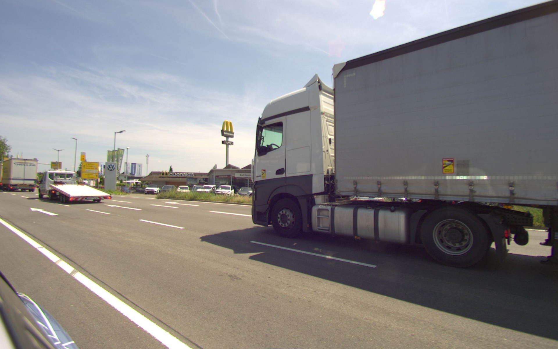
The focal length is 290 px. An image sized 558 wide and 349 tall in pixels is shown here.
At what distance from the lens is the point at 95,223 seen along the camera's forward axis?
9.53 metres

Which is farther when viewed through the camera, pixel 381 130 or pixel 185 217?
pixel 185 217

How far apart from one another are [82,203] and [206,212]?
11.0 meters

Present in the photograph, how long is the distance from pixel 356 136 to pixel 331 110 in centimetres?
81

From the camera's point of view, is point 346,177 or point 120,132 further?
point 120,132

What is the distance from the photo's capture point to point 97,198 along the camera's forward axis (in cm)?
1847

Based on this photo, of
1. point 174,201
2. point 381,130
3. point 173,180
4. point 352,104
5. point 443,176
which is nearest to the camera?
point 443,176

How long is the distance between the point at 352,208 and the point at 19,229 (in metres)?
9.34

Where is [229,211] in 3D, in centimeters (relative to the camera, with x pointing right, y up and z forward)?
(-219, -177, 1397)

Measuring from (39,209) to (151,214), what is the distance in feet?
22.0

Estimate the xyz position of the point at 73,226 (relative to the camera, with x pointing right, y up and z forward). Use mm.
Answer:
(-6224, -1580, 8981)

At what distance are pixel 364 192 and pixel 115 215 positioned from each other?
10.2 m

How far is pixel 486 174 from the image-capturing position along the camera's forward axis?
4.57m

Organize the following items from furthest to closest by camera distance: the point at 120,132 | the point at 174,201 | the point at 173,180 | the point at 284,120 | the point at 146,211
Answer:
the point at 173,180, the point at 120,132, the point at 174,201, the point at 146,211, the point at 284,120

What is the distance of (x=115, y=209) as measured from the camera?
48.5ft

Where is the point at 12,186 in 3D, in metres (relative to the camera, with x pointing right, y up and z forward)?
(-32.14, -1.51, 35.62)

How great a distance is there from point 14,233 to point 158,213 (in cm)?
558

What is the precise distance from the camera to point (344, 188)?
6.17 metres

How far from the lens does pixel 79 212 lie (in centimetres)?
1311

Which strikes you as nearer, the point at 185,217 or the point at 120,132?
the point at 185,217

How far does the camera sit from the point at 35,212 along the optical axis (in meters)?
12.8

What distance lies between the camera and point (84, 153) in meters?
42.4

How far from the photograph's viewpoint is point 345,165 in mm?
6191
